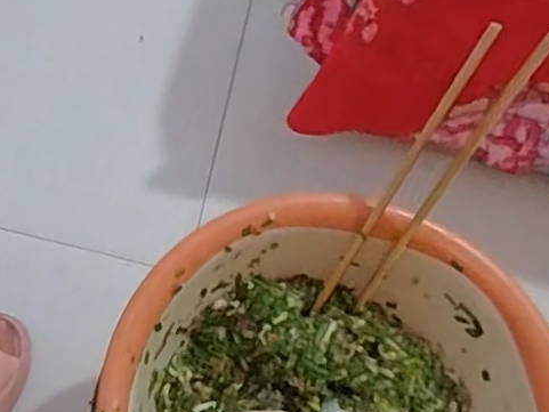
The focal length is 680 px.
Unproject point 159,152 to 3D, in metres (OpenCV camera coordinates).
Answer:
(-0.156, -0.072, 0.904)

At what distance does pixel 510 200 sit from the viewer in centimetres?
106.1

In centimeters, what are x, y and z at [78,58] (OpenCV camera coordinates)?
(-27.5, -20.7, 93.4)

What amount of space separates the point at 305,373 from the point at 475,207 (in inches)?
25.62

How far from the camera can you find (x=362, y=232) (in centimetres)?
48.0

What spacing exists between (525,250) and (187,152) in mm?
510

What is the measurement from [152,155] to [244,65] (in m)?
0.194

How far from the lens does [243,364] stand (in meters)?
0.507

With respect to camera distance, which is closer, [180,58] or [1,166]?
[1,166]

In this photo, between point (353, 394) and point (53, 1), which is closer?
point (353, 394)

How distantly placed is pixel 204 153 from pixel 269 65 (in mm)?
170

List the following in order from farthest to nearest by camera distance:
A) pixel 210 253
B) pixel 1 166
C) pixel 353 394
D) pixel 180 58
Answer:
pixel 180 58
pixel 1 166
pixel 353 394
pixel 210 253

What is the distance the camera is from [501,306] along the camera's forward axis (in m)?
0.482

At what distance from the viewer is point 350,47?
2.485ft

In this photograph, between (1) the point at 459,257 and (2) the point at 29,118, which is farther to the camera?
(2) the point at 29,118

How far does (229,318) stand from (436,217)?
0.628 meters

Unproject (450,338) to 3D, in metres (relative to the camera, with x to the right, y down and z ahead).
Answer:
(0.121, 0.097, 0.521)

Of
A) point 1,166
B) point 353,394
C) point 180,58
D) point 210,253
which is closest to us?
point 210,253

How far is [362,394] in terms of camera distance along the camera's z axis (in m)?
0.493

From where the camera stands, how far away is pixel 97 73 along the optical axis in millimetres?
932

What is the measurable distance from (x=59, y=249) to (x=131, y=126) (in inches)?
8.00

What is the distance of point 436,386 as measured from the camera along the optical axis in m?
0.511

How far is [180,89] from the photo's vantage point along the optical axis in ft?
3.097
